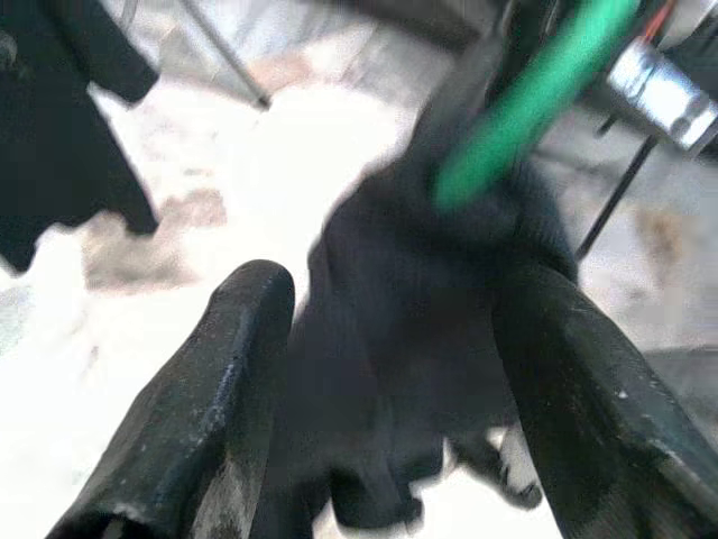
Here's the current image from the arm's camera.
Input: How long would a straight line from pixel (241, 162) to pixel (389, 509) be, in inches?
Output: 36.7 inches.
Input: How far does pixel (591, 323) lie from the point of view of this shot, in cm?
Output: 7.1 centimeters.
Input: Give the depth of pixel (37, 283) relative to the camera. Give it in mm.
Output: 855 millimeters.
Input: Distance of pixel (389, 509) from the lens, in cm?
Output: 20.0 centimeters.
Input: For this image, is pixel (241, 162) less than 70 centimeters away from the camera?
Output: No.
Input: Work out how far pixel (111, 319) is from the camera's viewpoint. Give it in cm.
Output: 83.9 centimeters.
